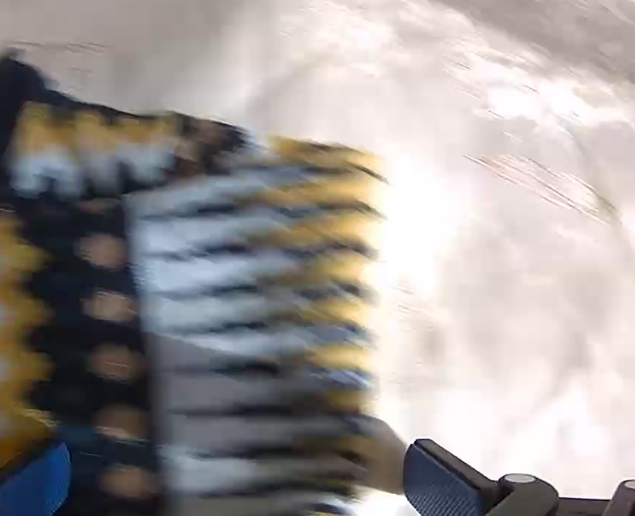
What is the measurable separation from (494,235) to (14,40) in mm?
180

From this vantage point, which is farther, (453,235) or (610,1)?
(610,1)

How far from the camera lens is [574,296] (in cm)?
16.9

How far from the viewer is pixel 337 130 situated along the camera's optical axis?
0.577 ft

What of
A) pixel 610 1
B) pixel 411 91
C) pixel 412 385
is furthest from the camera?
pixel 610 1

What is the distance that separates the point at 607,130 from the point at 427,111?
3.33 inches

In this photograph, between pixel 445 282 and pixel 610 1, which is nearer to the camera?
pixel 445 282

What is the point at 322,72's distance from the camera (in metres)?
0.184

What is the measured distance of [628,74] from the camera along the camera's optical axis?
22.2 cm

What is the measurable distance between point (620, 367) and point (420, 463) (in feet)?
0.303

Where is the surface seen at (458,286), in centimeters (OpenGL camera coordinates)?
(4.3, -0.8, -16.4)

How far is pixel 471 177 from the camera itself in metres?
0.181

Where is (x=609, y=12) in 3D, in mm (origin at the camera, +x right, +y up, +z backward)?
(157, 132, -240)

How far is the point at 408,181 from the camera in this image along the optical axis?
17.5 cm

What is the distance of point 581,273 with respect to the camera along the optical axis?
0.173 meters

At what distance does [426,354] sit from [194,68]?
11.6 cm

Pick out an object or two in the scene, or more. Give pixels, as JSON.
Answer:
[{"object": "folded sleeve", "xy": [254, 316]}]

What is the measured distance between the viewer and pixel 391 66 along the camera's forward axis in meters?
0.192
